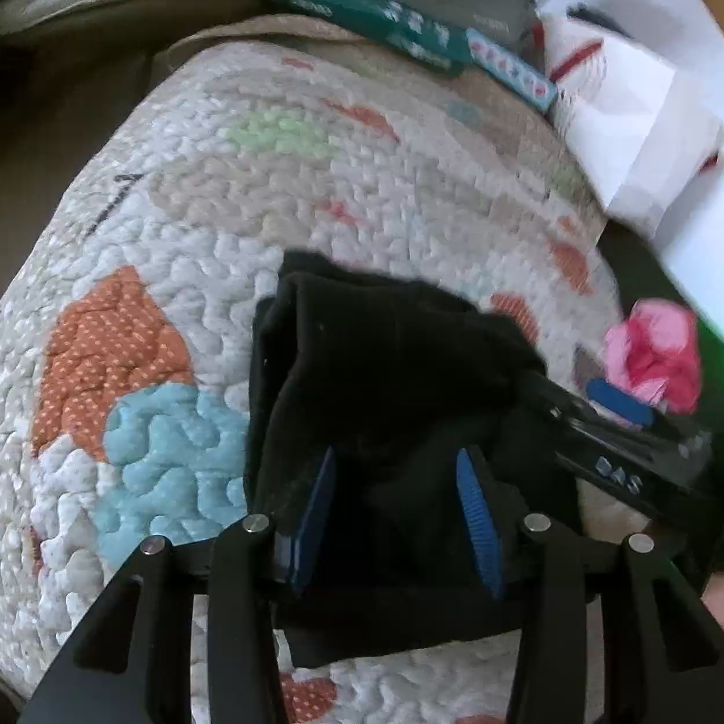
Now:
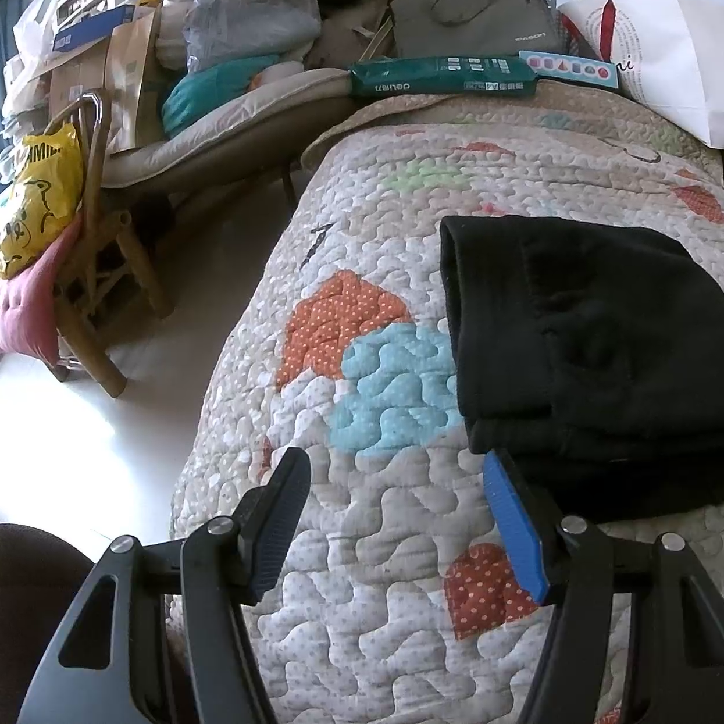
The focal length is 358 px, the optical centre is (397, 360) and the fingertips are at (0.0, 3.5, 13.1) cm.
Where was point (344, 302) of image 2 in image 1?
[117, 327]
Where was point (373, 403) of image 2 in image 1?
[140, 506]
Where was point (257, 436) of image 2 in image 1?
[22, 515]
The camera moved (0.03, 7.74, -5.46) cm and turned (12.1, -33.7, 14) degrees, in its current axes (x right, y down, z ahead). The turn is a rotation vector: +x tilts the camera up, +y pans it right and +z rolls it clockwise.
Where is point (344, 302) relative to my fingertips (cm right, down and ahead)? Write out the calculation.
Match in image 1: (117, 327)
Lens distortion: significant, but it mostly cancels in the depth
With the camera's turn undone = (117, 327) rotated by (-12.1, 33.7, -14) degrees = (375, 436)
Shift in y = 436 - 302 = 134 px
Pixels from centre = 436 - 360 = 76 px
Depth = (focal length * move down - pixels from centre * move ahead) / shift = (358 * 7.74 - 76 * (-5.46)) / 134 = (2770.92 - (-414.96)) / 134 = 3185.88 / 134 = 23.8 cm
Right of the camera = (x - centre x) * depth / focal length = (344 - 397) * 23.8 / 358 = -3.5 cm
Down from the camera = (y - centre y) * depth / focal length = (302 - 360) * 23.8 / 358 = -3.9 cm
From the fingertips = (right, down, depth) - fingertips = (-3.5, -3.9, 23.8) - (0.0, 3.5, 13.1) = (-3.5, -7.4, 10.7) cm
Between the fingers? no
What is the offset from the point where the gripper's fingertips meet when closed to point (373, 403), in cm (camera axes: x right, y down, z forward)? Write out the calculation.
Match in image 1: (140, 506)
Lens distortion: too large to triangulate
Depth by eye: about 18.1 cm
Right of the camera = (x - centre x) * depth / focal length = (373 - 397) * 18.1 / 358 = -1.2 cm
Down from the camera = (y - centre y) * depth / focal length = (403 - 360) * 18.1 / 358 = 2.2 cm
From the fingertips = (right, down, depth) - fingertips = (-1.2, 2.2, 18.1) - (0.0, 3.5, 13.1) = (-1.2, -1.3, 5.0) cm
Between the fingers? no
